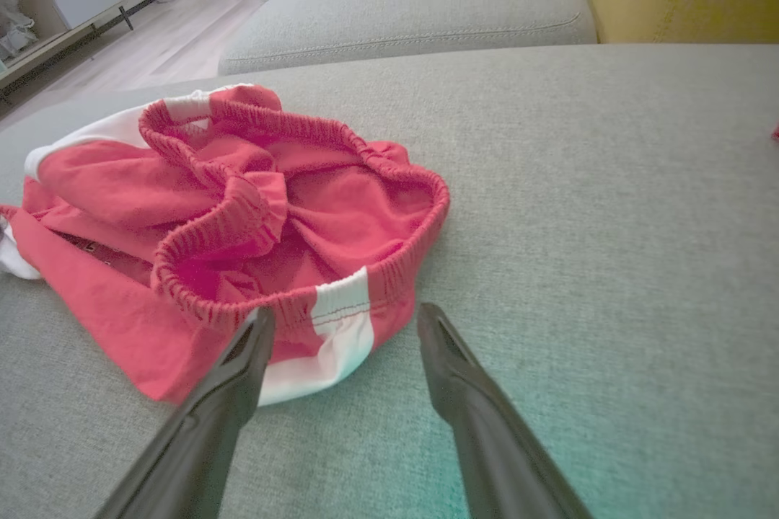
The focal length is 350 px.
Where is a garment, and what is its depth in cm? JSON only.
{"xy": [200, 225], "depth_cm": 13.4}
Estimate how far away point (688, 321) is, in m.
0.123
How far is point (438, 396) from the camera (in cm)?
8.4
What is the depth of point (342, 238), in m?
0.161
